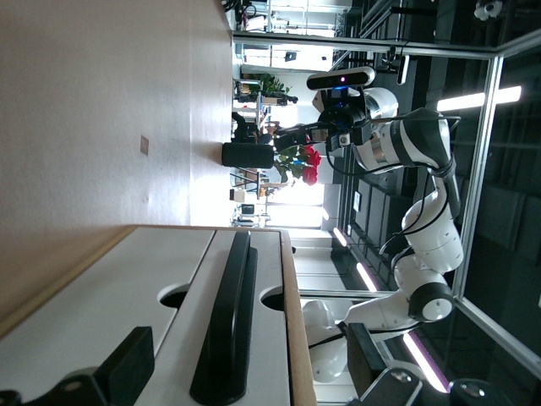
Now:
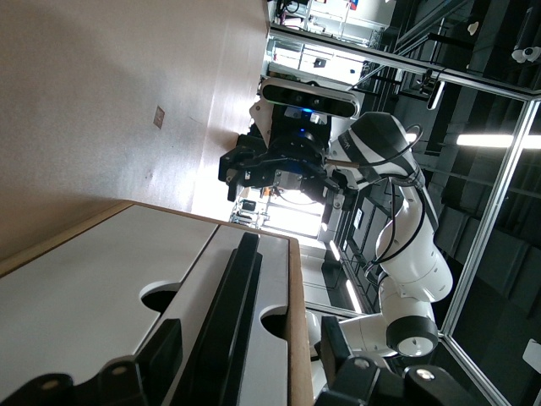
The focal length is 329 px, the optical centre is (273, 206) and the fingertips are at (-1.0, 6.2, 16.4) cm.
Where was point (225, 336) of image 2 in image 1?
[228, 311]
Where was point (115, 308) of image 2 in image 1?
[139, 311]
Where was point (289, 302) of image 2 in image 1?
[283, 282]
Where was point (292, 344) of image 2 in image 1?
[288, 312]
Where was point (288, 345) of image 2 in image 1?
[285, 314]
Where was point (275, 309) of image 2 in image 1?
[273, 290]
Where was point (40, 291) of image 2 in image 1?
[77, 310]
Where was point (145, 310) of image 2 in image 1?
[165, 309]
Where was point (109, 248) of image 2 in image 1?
[124, 266]
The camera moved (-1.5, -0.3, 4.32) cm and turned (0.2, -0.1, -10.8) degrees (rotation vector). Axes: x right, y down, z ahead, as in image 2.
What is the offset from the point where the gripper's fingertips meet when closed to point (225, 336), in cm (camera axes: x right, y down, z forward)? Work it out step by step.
Match in image 1: (228, 311)
Lens distortion: small
With the camera's turn undone = (228, 311) rotated by (-0.2, 0.1, 10.8) degrees = (210, 302)
Disparity in y = 302 - 336 = -34 px
Pixels from centre = 302 - 206 = 96 px
Depth = (focal length * move down - pixels from centre * move ahead) / disparity = (329 * (-0.3) - 96 * 4.32) / (-34) = (-98.7 - 414.72) / (-34) = -513.42 / (-34) = 15.1 cm
Right of the camera = (x - centre x) * depth / focal length = (225 - 273) * 15.1 / 329 = -2.2 cm
Down from the camera = (y - centre y) * depth / focal length = (336 - 206) * 15.1 / 329 = 6.0 cm
Offset = (right, down, depth) - fingertips = (-2.2, 6.0, 15.1) - (-1.0, 6.2, 16.4) = (-1.2, -0.2, -1.3) cm
Between the fingers? yes
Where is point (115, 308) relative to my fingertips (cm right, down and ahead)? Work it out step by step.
Match in image 1: (139, 311)
Lens distortion: small
With the camera's turn undone = (139, 311) rotated by (-0.2, 0.1, 10.8) degrees = (122, 285)
Disparity in y = 285 - 308 = -23 px
Pixels from centre = 285 - 206 = 79 px
Depth = (focal length * move down - pixels from centre * move ahead) / disparity = (329 * (-0.3) - 79 * 4.32) / (-23) = (-98.7 - 341.28) / (-23) = -439.98 / (-23) = 19.1 cm
Right of the camera = (x - centre x) * depth / focal length = (115 - 273) * 19.1 / 329 = -9.2 cm
Down from the camera = (y - centre y) * depth / focal length = (308 - 206) * 19.1 / 329 = 5.9 cm
Offset = (right, down, depth) - fingertips = (-9.2, 5.9, 19.1) - (-1.0, 6.2, 16.4) = (-8.2, -0.3, 2.7) cm
Between the fingers? no
